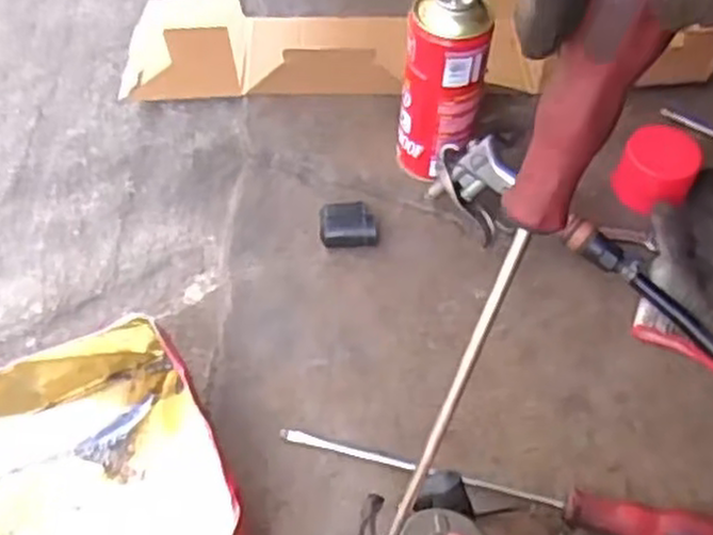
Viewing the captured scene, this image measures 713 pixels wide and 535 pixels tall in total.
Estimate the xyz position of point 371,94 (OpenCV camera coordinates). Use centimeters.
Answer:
(1.5, -16.9, 77.8)

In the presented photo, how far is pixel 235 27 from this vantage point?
2.797 ft

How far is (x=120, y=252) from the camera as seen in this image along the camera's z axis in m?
0.689

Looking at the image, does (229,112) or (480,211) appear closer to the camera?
(480,211)

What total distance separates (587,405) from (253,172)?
1.146 feet

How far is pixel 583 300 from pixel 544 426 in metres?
0.114

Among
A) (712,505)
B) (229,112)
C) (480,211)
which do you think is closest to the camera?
(712,505)

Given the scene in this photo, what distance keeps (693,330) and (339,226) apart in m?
0.289

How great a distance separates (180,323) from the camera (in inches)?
24.81

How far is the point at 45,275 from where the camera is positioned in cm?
68.4

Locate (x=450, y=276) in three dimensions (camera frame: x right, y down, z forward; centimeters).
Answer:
(7.7, 0.7, 65.5)

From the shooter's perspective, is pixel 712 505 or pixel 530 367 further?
pixel 530 367

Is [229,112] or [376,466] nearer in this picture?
[376,466]

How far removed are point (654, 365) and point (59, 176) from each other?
554mm

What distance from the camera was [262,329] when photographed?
0.619 m

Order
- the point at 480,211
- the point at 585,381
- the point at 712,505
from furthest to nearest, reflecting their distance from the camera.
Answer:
the point at 480,211
the point at 585,381
the point at 712,505

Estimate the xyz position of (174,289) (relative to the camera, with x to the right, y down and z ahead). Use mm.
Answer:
(-150, 18, 663)

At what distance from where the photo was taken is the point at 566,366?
60.7cm

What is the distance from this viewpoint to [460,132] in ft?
2.177

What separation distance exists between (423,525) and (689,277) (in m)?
0.348

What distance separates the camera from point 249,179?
0.709 metres

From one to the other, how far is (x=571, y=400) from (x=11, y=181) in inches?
21.14

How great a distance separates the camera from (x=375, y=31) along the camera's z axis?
0.866m
